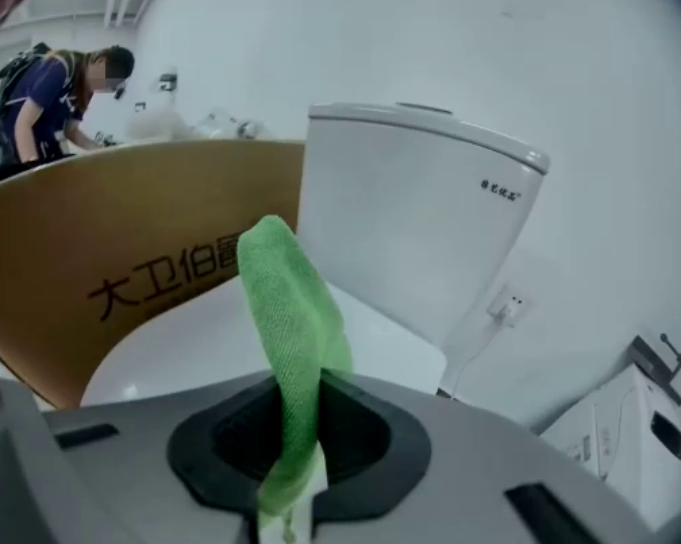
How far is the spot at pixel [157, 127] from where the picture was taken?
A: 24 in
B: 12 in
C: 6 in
B
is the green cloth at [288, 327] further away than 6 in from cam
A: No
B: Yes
A
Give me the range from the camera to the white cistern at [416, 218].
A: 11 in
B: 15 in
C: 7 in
A
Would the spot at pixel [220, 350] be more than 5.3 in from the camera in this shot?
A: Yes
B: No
A
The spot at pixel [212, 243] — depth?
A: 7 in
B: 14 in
B
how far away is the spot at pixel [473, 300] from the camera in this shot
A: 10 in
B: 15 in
A
